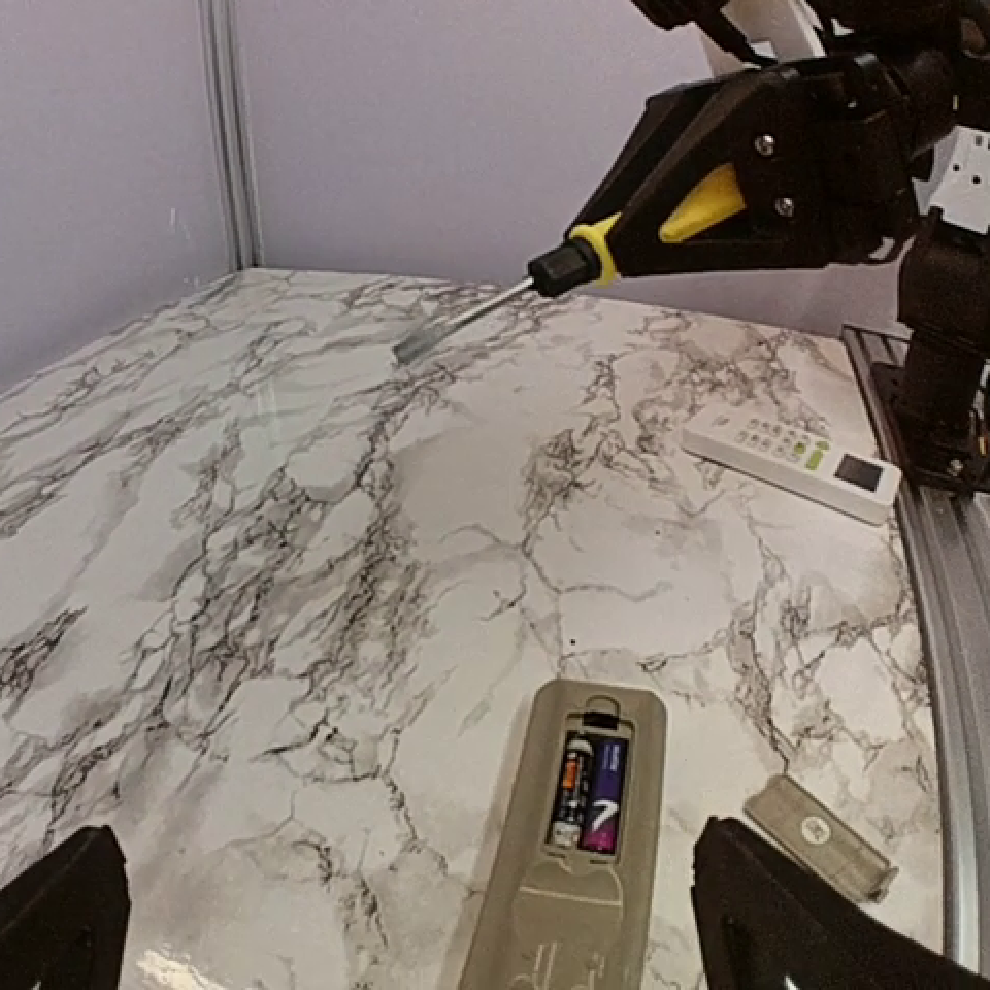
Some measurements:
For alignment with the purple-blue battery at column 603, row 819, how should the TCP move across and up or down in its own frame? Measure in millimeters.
right 60 mm, down 78 mm
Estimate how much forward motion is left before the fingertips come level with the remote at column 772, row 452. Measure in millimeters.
roughly 291 mm
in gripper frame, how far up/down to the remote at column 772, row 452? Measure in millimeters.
down 34 mm
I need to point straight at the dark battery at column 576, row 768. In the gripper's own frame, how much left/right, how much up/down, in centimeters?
right 5.4 cm, down 7.5 cm
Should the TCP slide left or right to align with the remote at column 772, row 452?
right
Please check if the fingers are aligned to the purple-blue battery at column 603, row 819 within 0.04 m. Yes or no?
no
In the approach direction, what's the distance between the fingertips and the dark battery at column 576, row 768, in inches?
roughly 3.7 in
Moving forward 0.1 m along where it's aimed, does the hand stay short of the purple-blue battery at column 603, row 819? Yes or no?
no
